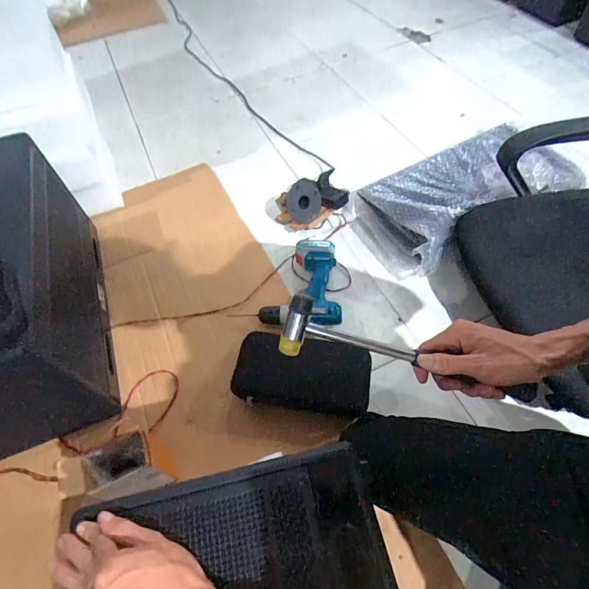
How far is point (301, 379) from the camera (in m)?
0.69
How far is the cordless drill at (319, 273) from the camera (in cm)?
85.4
